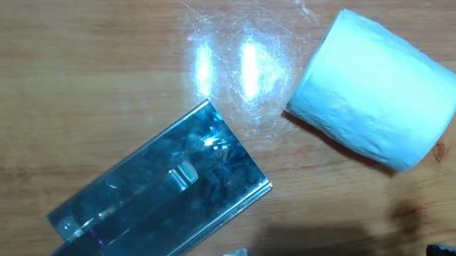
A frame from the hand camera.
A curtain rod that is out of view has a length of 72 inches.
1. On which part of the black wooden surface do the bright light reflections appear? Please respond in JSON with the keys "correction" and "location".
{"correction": "The wooden surface is brown, not black.", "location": "near the top centre of the photo"}
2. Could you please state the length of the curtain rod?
The curtain rod has a length of 72 inches.
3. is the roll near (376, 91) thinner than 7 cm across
no
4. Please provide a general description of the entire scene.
The photo looks down on a wooden surface with visible grain and bright reflections of light. A shiny, metallic-looking rectangular object lies at the lower left, and a white roll lies on its side at the upper right. Dark shadows and small parts of other objects appear along the bottom edge.
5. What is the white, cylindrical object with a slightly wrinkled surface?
It is a white roll that appears to be made of soft paper, such as toilet tissue.
